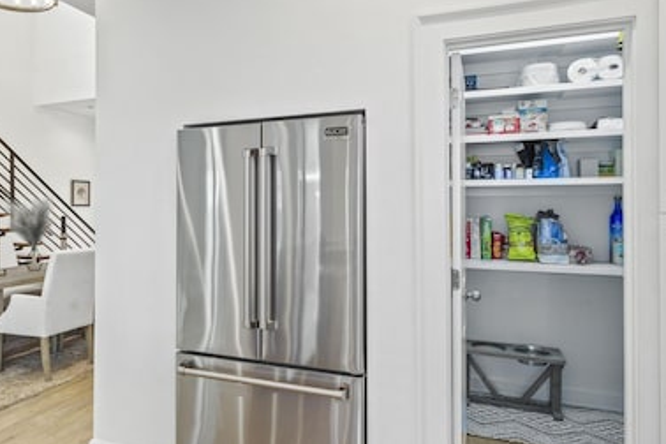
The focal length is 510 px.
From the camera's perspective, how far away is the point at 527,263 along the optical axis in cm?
348

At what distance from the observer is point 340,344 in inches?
83.6

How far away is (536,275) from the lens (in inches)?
147

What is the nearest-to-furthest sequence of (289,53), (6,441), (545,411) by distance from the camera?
(289,53), (6,441), (545,411)

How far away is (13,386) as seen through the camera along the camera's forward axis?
3552mm

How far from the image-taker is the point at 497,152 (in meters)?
3.68

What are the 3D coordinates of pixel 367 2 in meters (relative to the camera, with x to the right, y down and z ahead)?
(0.13, -0.92, 2.10)

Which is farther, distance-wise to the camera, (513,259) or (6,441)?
(513,259)

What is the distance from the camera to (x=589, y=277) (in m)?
3.65

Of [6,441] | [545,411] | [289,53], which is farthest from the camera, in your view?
[545,411]

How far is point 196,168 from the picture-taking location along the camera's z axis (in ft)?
7.48

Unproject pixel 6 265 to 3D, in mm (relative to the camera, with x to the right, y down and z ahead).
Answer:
(-4463, 590, 6412)

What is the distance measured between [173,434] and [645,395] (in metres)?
1.97

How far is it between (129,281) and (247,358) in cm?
78

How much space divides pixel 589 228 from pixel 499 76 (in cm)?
117

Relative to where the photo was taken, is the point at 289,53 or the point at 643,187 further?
the point at 289,53

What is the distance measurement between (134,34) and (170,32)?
0.73 feet

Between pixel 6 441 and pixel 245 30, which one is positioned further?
pixel 6 441

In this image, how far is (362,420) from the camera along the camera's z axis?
2122 mm

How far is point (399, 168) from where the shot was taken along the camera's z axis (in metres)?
2.09

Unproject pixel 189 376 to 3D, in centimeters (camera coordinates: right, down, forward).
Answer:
(-68, 71, 233)

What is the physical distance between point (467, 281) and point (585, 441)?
1.16 meters

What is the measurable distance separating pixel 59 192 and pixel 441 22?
710 centimetres
